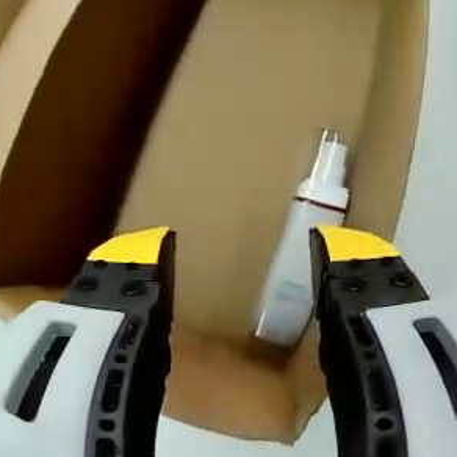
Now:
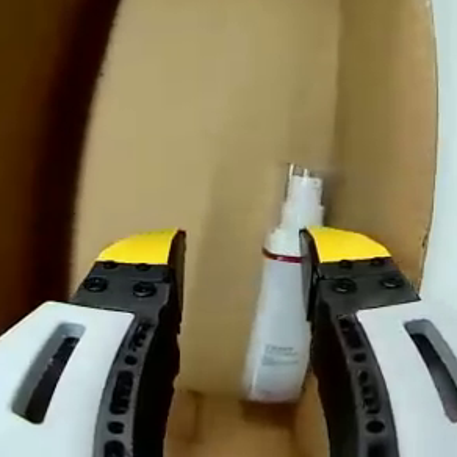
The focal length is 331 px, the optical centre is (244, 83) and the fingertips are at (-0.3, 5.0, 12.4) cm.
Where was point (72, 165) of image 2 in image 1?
[145, 124]
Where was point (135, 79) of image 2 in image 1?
[209, 63]
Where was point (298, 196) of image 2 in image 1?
[326, 157]
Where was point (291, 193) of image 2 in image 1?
[322, 154]
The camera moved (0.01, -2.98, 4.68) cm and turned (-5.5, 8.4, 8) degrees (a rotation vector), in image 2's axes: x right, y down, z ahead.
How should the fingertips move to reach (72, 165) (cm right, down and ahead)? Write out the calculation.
In image 1: (145, 124)
Lens distortion: too large to triangulate
Depth ≈ 15.1 cm
Right of the camera ≈ -8.9 cm
Down from the camera ≈ 4.2 cm
From the fingertips = (right, down, depth) - fingertips = (-8.9, 4.2, 15.1) - (-0.3, 5.0, 12.4) = (-8.6, -0.8, 2.7) cm
Between the fingers? no
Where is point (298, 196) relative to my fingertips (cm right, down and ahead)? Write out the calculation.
In image 1: (326, 157)
Lens distortion: small
Corrected for the turn = (326, 157) rotated by (5.5, -8.4, -8) degrees = (282, 115)
Shift in y = 115 - 196 = -81 px
Pixels from centre = 115 - 83 = 32 px
Depth = (focal length × move down - pixels from centre × move ahead) / shift = (331 × (-2.98) - 32 × 4.68) / (-81) = (-986.38 - 149.76) / (-81) = -1136.14 / (-81) = 14.0 cm
Right of the camera ≈ 2.4 cm
Down from the camera ≈ 5.1 cm
From the fingertips = (right, down, depth) - fingertips = (2.4, 5.1, 14.0) - (-0.3, 5.0, 12.4) = (2.7, 0.1, 1.6) cm
Between the fingers? no
